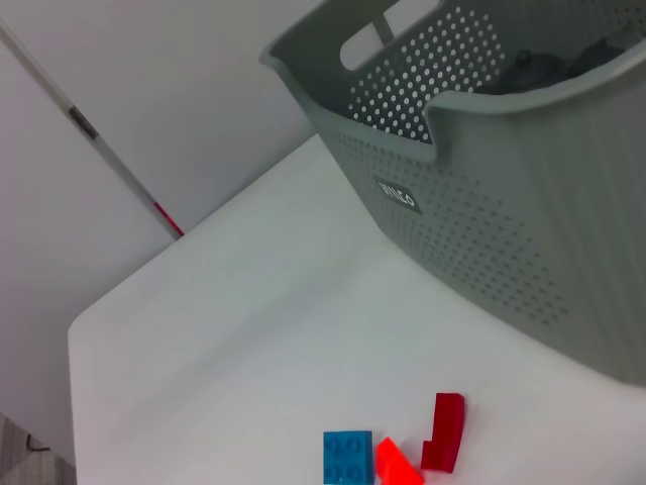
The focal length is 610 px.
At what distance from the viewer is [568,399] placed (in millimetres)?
343

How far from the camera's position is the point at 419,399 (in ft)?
1.310

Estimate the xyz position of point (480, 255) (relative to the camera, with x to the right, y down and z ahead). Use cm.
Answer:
(8.6, 0.5, 34.6)

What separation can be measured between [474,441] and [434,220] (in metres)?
0.131

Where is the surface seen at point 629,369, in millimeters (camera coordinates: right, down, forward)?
(153, 62, 314)

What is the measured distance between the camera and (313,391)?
0.460m

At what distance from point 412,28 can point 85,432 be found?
19.21 inches

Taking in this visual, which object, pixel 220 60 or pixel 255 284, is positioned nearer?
pixel 255 284

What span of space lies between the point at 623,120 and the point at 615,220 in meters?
0.046

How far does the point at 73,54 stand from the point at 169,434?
0.458 meters

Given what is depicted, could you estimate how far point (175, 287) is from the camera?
72.0 cm

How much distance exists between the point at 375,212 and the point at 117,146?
0.413m

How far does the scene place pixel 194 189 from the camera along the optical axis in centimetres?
83.2

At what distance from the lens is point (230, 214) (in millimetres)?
796

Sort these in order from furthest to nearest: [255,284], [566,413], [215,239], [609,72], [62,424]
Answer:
1. [62,424]
2. [215,239]
3. [255,284]
4. [566,413]
5. [609,72]

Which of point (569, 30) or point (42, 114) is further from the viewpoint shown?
point (42, 114)

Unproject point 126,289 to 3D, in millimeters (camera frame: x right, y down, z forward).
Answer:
(-261, 56, 793)

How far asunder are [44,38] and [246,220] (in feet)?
0.997

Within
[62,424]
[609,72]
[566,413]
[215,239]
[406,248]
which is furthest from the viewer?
[62,424]

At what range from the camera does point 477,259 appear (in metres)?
0.354

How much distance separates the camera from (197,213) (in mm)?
849

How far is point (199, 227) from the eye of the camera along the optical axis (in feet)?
2.676

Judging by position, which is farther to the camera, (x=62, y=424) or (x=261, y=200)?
(x=62, y=424)
